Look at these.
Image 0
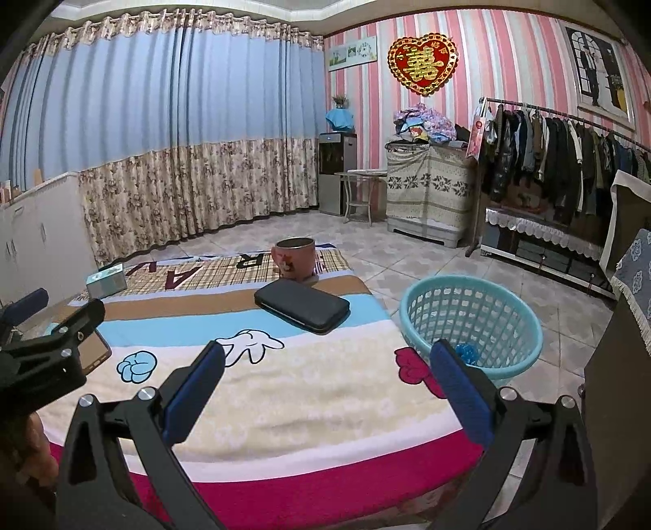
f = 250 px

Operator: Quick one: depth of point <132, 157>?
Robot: 1.62 metres.
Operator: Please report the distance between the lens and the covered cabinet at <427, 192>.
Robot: 1.99 metres.
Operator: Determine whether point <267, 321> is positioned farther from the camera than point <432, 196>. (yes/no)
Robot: No.
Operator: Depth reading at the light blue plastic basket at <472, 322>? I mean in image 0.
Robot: 0.45 metres.
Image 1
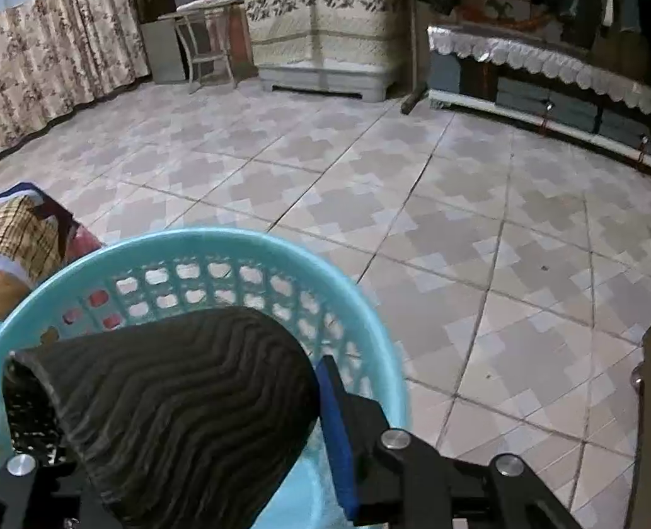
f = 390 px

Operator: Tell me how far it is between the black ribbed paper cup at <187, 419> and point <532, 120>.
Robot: 1.91 metres.
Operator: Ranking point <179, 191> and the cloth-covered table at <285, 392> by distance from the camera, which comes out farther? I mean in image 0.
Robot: Point <179, 191>.
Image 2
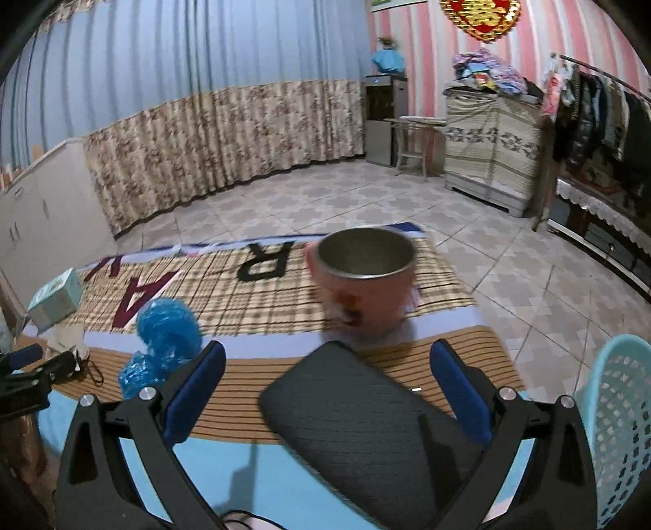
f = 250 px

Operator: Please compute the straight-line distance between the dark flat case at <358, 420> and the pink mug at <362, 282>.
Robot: 0.09 metres.
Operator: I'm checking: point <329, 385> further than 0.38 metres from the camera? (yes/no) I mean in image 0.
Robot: No.
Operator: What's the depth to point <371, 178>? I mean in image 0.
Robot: 2.69 metres.
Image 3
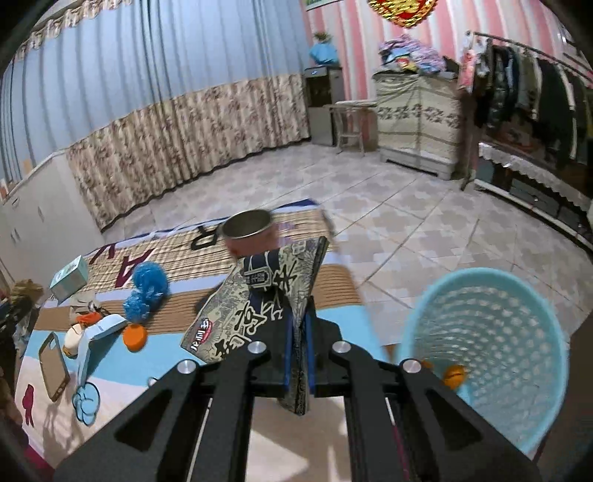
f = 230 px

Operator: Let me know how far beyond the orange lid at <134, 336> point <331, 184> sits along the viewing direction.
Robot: 1.45 metres.
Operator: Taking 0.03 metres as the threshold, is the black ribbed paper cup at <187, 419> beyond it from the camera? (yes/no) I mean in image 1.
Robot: Yes.
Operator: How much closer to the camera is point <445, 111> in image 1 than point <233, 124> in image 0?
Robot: 0.53 metres.
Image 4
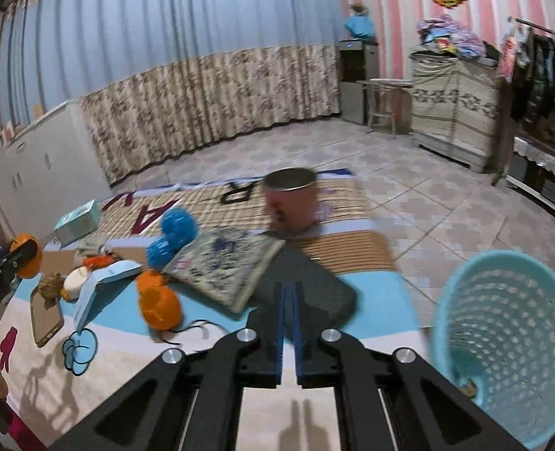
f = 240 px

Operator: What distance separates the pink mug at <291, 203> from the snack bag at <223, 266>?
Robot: 0.11 metres.
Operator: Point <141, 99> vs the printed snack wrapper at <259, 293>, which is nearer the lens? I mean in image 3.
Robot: The printed snack wrapper at <259, 293>.
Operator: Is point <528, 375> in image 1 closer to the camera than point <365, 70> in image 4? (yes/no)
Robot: Yes.
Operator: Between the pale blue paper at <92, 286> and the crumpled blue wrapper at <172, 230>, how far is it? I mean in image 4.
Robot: 0.14 metres.
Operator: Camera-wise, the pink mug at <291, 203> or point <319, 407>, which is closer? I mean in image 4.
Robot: Point <319, 407>.
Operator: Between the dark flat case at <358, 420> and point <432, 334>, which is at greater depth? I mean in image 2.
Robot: Point <432, 334>.
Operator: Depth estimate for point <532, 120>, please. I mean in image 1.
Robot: 1.54 metres.
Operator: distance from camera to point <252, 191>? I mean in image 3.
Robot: 1.77 metres.
